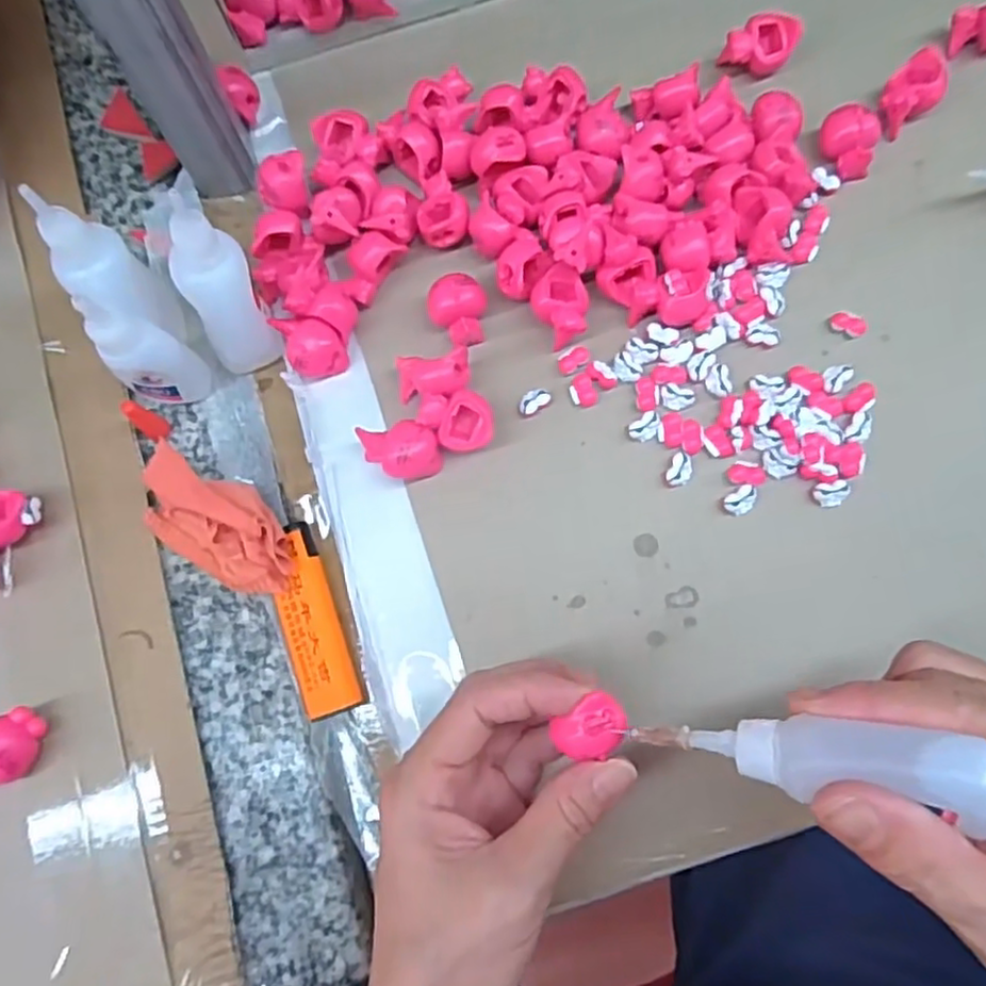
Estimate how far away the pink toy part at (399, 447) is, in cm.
31.1
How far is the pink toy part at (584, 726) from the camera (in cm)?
24.3
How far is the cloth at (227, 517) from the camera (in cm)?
30.7
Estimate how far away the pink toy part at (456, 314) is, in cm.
32.5
